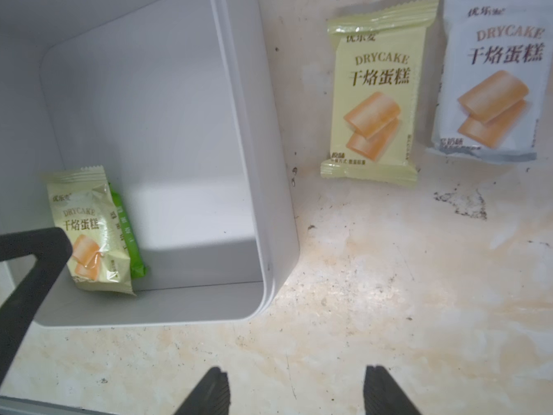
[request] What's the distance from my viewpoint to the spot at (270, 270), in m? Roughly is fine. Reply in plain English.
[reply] The spot at (270, 270) lies at roughly 0.14 meters from the camera.
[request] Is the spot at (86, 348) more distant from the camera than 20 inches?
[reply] no
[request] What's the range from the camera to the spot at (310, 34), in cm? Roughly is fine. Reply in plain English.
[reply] The camera is separated from the spot at (310, 34) by 16 centimeters.
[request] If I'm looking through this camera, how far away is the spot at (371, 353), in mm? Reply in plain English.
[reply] The distance from the camera to the spot at (371, 353) is 185 millimeters.
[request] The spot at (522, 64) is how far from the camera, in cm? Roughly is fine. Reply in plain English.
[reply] The spot at (522, 64) appears at a camera distance of 12 centimeters.
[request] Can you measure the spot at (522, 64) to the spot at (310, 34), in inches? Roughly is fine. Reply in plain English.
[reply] Straight-line distance, the spot at (522, 64) to the spot at (310, 34): 4 inches.
